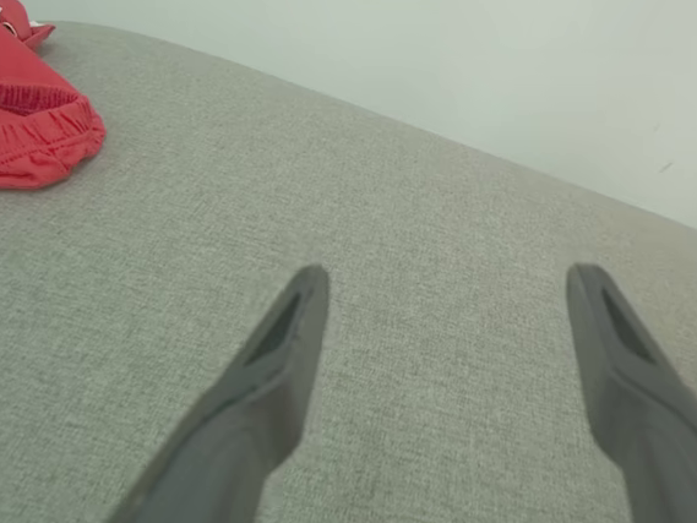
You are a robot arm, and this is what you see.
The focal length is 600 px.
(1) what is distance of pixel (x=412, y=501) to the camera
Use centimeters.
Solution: about 20 centimeters
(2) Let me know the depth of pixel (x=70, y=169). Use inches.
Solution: about 11 inches
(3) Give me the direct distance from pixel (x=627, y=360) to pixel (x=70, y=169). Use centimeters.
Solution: about 28 centimeters
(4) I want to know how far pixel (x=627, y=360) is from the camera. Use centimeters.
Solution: about 8 centimeters
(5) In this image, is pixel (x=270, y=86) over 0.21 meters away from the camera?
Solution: yep
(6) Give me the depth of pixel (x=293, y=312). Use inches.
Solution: about 4 inches
